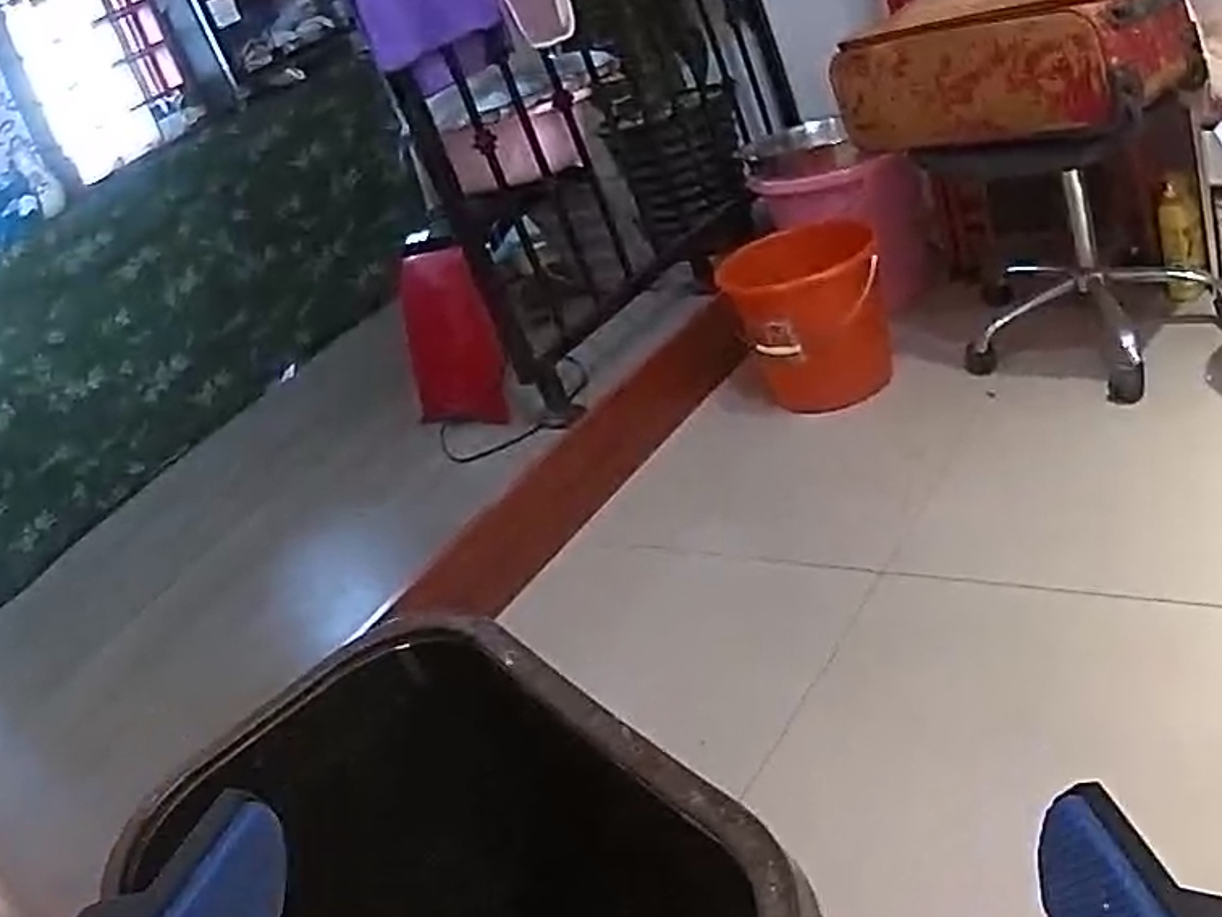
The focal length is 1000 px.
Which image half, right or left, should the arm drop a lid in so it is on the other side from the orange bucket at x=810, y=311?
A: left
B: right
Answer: A
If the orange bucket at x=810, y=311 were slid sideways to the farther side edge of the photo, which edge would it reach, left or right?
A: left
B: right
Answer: A
